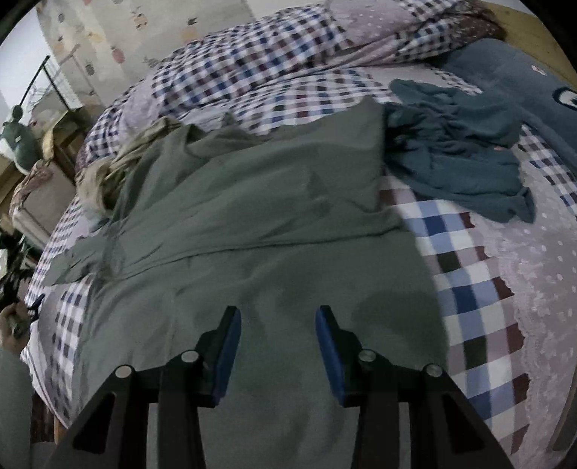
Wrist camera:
the tan cloth located at (133, 161) depth (inches) = 14
pixel (244, 186) distance from viewpoint (inches) = 10
pixel (144, 179) camera distance (inches) = 14
pixel (258, 210) camera depth (inches) = 9
est. distance pixel (233, 193) to the tan cloth located at (133, 161) (inches) = 11
pixel (233, 193) camera distance (inches) = 10
